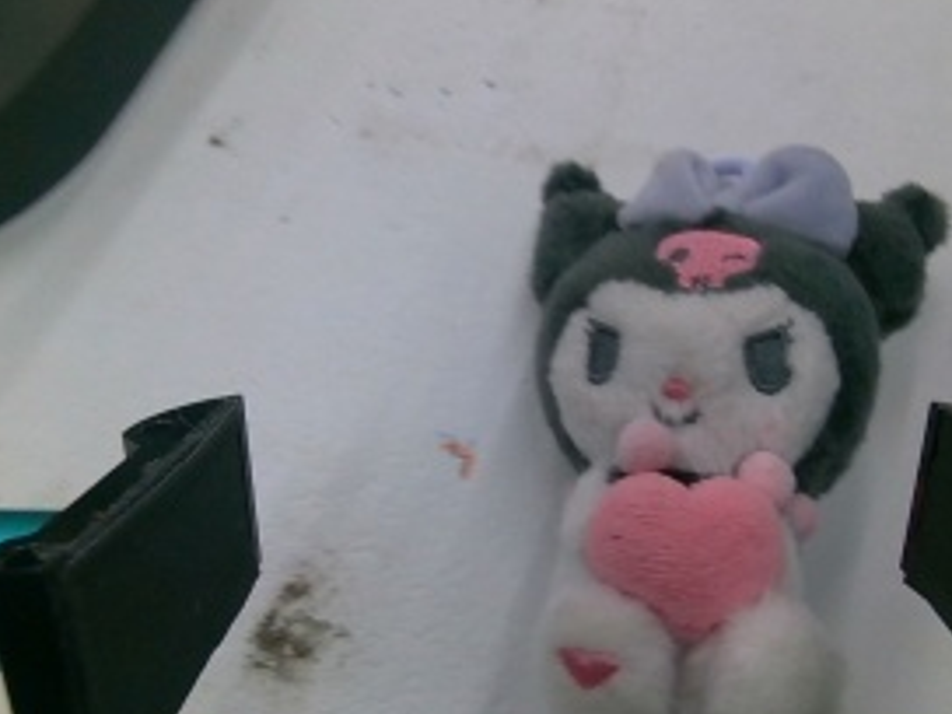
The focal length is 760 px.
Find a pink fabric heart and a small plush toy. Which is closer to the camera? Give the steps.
Pink fabric heart: pixel (680, 540), depth ≈ 11.2 cm
Small plush toy: pixel (729, 285), depth ≈ 13.2 cm
Compare the depths: 11.2 < 13.2
Closer: pink fabric heart
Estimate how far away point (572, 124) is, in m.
0.220
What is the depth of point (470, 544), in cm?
17.3
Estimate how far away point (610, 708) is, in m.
0.109
